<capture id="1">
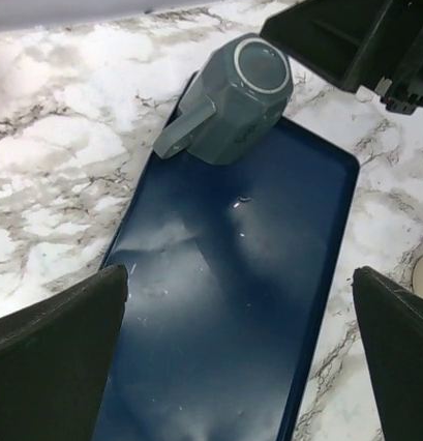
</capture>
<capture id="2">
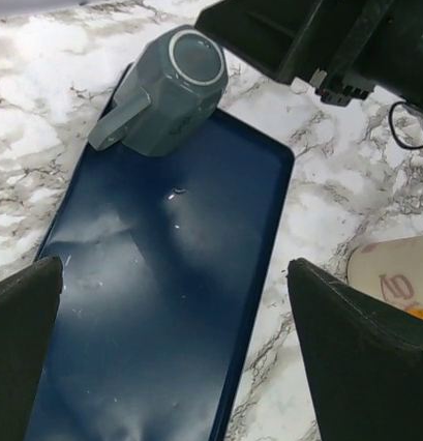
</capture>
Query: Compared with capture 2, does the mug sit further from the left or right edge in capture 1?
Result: left
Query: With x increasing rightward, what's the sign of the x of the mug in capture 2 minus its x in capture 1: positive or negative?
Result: negative
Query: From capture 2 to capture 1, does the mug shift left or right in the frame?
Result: right
